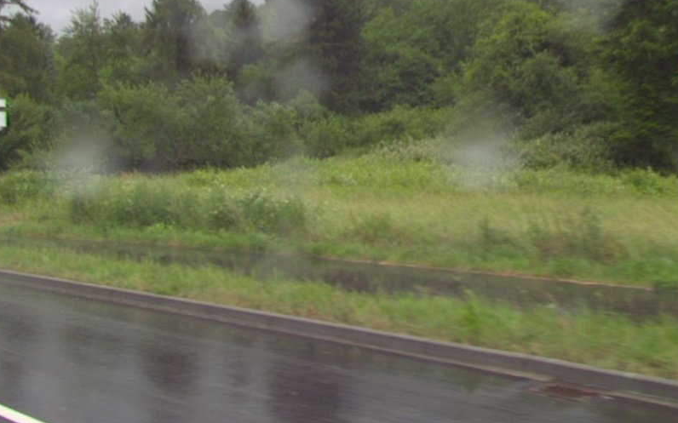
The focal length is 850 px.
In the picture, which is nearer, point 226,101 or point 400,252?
point 400,252

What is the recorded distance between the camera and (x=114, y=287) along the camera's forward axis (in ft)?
38.0

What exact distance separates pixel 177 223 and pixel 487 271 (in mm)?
8180

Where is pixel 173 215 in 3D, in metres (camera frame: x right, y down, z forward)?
(-3.58, 0.08, 18.19)

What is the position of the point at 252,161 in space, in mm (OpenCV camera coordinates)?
(-5072, -2847, 49152)

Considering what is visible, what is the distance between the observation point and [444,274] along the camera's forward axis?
12.8 metres

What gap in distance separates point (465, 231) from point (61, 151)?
30966mm

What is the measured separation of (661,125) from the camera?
4160 cm

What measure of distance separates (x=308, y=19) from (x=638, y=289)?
221 feet

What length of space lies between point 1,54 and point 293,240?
6459cm

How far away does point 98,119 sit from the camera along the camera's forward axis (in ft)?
167

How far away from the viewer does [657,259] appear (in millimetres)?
11810

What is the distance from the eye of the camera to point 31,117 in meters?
46.1

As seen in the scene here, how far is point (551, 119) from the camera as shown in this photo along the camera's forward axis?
45.9 meters

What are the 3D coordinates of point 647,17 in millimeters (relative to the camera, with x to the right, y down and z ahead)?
(15128, -9321, 42166)

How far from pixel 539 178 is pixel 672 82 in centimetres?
1007

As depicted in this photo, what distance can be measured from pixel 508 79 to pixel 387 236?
3699 cm

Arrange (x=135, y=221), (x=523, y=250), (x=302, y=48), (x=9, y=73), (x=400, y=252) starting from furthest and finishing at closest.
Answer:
(x=302, y=48) > (x=9, y=73) > (x=135, y=221) > (x=400, y=252) > (x=523, y=250)

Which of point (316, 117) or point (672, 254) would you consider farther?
point (316, 117)

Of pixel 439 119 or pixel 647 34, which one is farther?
pixel 439 119

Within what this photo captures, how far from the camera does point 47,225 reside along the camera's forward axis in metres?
21.1

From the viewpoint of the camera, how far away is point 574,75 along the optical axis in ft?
174

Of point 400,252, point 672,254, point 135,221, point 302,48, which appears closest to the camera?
point 672,254
